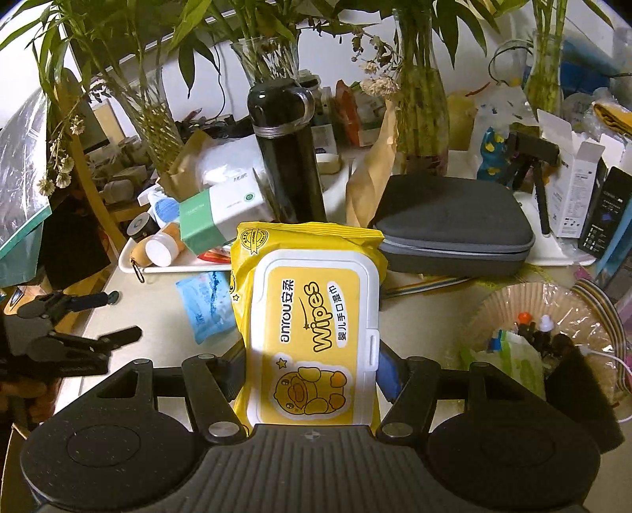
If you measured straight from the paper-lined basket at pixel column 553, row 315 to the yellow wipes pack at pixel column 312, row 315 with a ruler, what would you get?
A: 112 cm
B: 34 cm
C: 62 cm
B

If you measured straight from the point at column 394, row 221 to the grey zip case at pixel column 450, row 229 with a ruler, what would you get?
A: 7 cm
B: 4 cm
A

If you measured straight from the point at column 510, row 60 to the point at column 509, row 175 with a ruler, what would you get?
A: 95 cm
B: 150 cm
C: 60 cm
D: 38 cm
C

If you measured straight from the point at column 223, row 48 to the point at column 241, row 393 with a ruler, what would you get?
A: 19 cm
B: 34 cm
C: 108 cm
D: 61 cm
C

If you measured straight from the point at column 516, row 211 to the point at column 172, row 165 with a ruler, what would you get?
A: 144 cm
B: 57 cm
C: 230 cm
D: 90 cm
B

